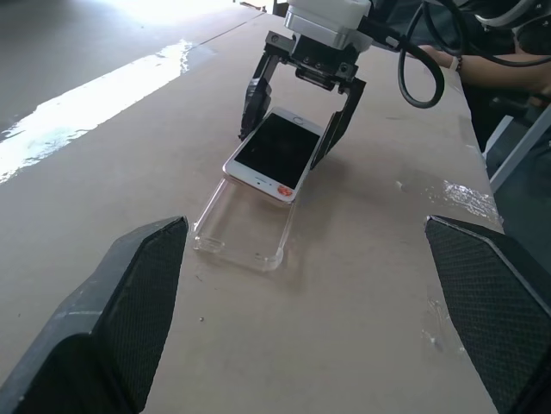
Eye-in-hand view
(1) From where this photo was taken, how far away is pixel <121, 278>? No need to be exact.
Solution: 64 millimeters
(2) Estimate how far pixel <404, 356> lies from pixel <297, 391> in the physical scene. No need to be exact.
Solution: 66 millimeters
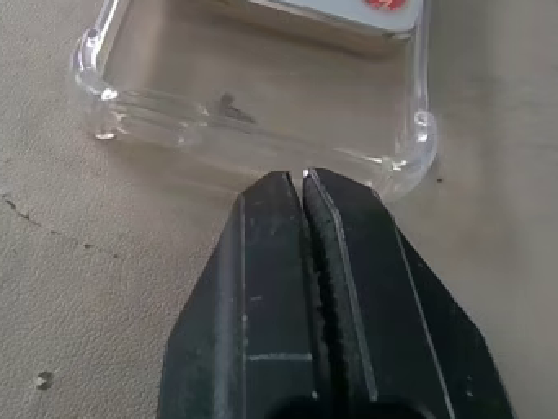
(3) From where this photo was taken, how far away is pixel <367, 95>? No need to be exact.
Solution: 121 millimeters
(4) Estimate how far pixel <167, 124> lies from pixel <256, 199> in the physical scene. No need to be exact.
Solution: 27 millimeters
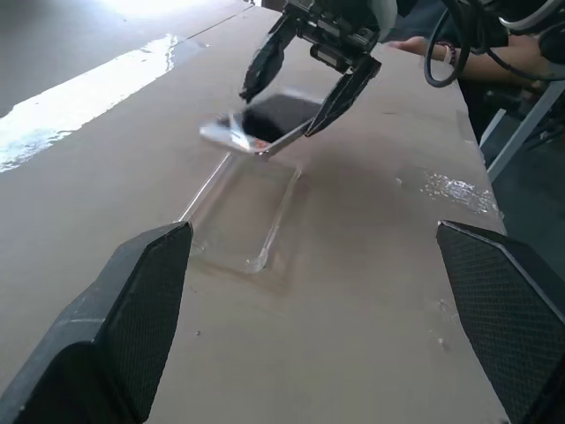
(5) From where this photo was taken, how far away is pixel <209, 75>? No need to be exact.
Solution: 379 millimeters
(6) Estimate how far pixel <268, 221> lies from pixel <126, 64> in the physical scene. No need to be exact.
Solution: 254 millimeters
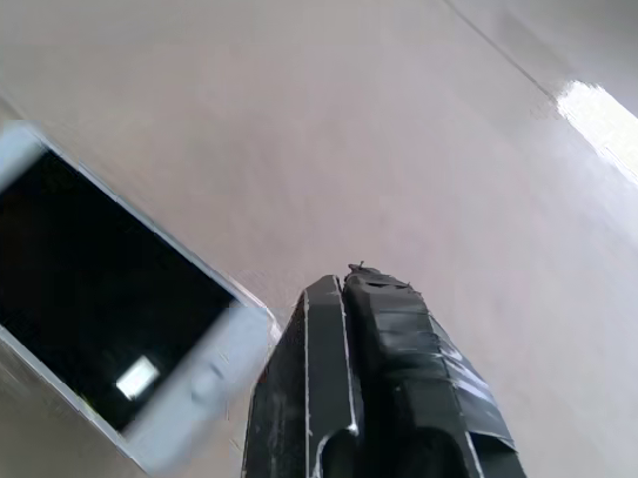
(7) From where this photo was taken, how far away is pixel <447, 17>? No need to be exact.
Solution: 221 millimeters
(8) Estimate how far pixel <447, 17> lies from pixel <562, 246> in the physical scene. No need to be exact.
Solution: 119 millimeters
